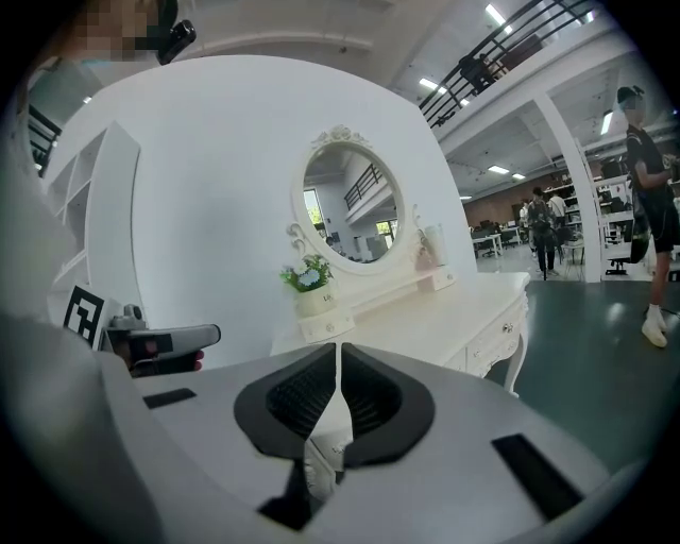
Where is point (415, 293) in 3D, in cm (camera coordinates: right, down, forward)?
(32.8, 11.2, 66.0)

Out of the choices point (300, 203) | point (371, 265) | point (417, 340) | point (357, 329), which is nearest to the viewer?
point (417, 340)

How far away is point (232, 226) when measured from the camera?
1.770 ft

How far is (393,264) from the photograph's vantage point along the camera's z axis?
2.229 feet

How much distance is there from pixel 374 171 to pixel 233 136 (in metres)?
0.691

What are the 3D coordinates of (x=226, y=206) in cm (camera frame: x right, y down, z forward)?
(-44.7, -24.1, 53.0)

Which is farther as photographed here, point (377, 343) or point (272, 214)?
point (272, 214)

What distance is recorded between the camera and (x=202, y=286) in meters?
0.499

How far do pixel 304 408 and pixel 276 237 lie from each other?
0.601 meters

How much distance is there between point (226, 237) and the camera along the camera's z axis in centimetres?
53.4

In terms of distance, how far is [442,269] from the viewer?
619 millimetres

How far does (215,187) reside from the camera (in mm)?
510

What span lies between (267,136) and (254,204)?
341 mm

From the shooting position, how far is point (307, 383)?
0.236 ft

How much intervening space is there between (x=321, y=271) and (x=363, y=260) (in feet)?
0.738

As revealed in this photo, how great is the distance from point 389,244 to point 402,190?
0.270 m

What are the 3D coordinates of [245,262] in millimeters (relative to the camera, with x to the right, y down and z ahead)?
(-359, -19, 556)

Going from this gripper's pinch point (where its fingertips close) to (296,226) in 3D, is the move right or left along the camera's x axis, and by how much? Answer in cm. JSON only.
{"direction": "left", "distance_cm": 15.4}

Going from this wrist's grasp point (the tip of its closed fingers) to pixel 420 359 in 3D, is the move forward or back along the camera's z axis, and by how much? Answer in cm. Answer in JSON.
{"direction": "forward", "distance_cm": 17.9}

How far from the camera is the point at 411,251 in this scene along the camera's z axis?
709mm

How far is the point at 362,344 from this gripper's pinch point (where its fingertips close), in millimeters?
338

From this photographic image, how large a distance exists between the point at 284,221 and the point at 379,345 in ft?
1.782

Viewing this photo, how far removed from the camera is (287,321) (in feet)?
1.932

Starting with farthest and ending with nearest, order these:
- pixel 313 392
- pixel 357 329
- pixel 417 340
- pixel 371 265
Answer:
pixel 371 265
pixel 357 329
pixel 417 340
pixel 313 392

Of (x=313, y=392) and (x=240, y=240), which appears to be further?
(x=240, y=240)

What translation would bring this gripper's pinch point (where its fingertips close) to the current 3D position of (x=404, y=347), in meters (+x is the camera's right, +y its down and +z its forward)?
(0.156, 0.135, 0.235)
